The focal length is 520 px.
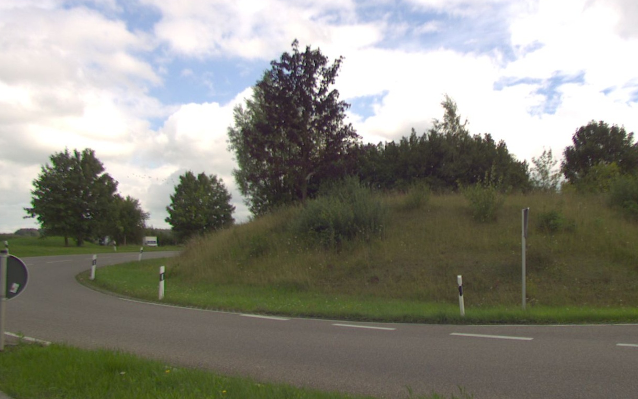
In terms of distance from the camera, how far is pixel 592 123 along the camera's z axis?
45.8 meters

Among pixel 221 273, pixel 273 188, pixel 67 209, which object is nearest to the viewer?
pixel 221 273

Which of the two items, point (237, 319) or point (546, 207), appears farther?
point (546, 207)

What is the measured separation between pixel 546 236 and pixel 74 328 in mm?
16033

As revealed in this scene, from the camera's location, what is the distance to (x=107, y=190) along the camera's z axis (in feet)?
202

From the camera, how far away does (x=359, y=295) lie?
16868 millimetres

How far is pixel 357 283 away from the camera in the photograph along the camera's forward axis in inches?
696

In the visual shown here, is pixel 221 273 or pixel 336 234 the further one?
pixel 221 273

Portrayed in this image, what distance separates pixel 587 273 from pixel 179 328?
1350 centimetres

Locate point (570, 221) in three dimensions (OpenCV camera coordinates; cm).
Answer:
(1035, 86, 2070)

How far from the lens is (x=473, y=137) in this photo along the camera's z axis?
3254cm

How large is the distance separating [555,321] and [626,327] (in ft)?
5.05

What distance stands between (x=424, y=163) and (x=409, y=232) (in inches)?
470

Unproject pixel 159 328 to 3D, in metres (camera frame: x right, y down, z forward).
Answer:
(-3.15, 2.50, 10.54)

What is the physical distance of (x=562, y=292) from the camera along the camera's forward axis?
15.9 meters

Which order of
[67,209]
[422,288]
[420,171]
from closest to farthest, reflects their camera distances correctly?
[422,288]
[420,171]
[67,209]

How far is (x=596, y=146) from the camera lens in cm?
4336

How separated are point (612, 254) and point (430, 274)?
22.6ft

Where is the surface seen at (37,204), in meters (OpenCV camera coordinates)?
(-29.43, 0.63, 57.86)

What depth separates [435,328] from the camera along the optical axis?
439 inches

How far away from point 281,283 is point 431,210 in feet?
26.1

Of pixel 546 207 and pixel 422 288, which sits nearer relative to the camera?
pixel 422 288

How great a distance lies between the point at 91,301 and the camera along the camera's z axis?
54.5ft
